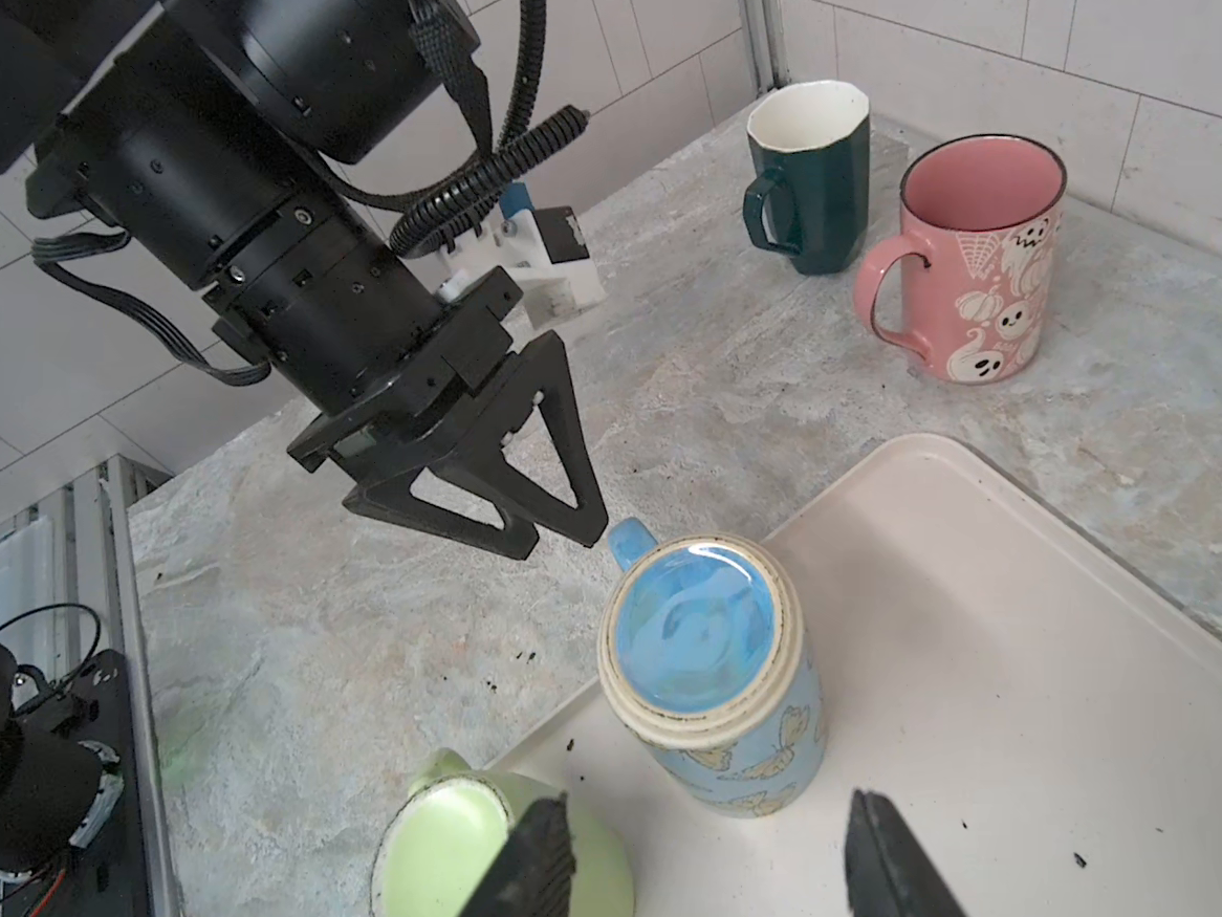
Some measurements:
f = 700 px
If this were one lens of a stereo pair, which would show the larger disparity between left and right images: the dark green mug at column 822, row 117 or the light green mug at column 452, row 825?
The light green mug.
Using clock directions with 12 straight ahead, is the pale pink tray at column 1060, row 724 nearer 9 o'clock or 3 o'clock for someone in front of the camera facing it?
9 o'clock.
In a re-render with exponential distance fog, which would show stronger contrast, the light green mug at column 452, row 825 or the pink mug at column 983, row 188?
The light green mug.
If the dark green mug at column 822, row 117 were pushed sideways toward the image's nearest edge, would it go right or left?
Right.
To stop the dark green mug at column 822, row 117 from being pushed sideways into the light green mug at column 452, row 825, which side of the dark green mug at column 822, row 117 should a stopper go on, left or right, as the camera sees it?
Left.
